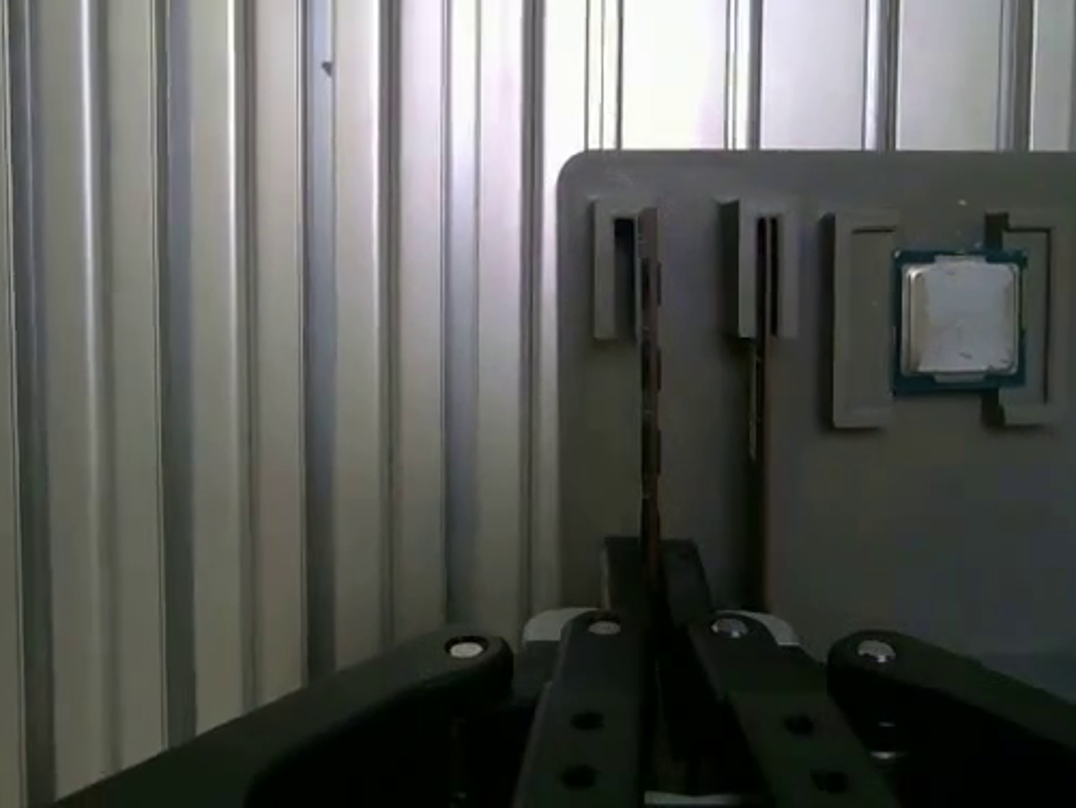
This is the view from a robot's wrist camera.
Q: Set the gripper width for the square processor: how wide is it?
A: 3.5 cm
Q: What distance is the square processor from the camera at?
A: 22.3 cm
